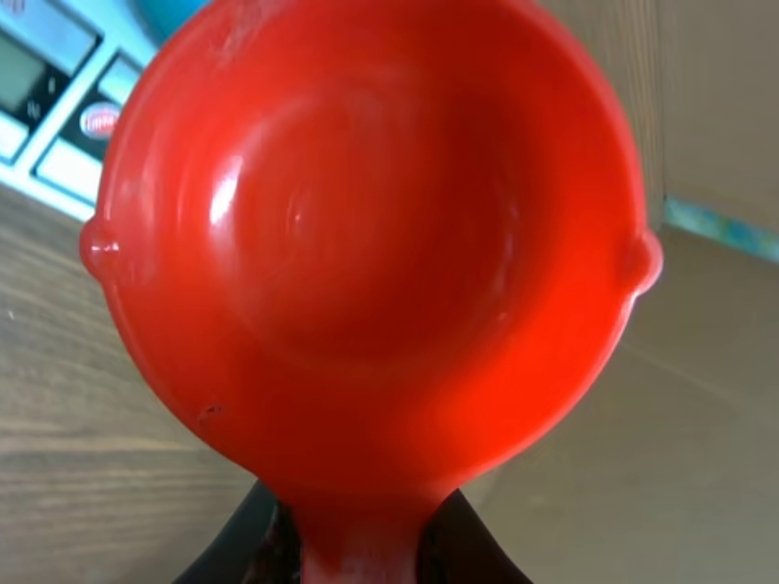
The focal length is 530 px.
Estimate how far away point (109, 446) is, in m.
0.29
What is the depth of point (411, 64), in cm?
8.8
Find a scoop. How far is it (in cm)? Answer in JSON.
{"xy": [370, 250], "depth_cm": 9.7}
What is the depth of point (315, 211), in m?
0.10
